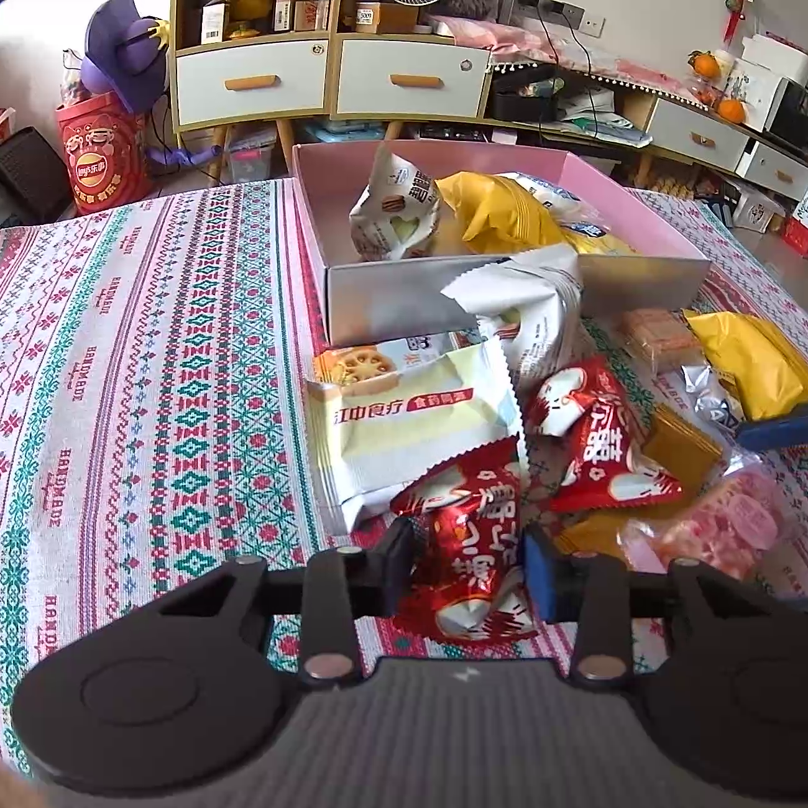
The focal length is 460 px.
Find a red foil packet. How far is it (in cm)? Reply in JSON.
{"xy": [582, 405], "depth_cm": 17.8}
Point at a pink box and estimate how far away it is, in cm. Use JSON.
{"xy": [372, 301], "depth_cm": 20.7}
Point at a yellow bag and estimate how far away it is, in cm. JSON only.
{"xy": [745, 346], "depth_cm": 22.9}
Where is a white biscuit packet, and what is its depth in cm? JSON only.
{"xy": [396, 214], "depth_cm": 23.0}
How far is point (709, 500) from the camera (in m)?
0.159
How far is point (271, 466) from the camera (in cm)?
17.5
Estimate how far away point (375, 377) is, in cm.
18.0
